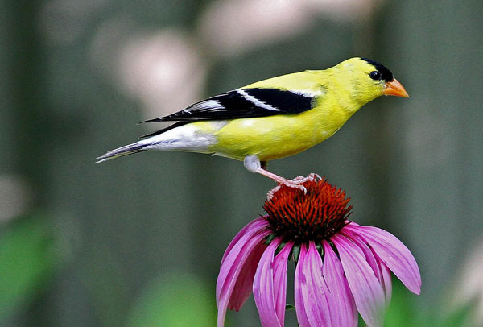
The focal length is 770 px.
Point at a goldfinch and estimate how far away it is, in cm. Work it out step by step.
Location: (270, 115)
Opposite edges: (97, 161), (396, 81)
Size in the image = √((396 − 97)² + (161 − 81)²) = 310 px
Actual size ≈ 12.0 cm
Depth = focal length × actual size ÷ size in the image = 770 × 12.0 ÷ 310 = 29.8 cm
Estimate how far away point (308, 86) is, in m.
0.30
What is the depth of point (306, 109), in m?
0.29
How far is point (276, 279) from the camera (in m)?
0.27
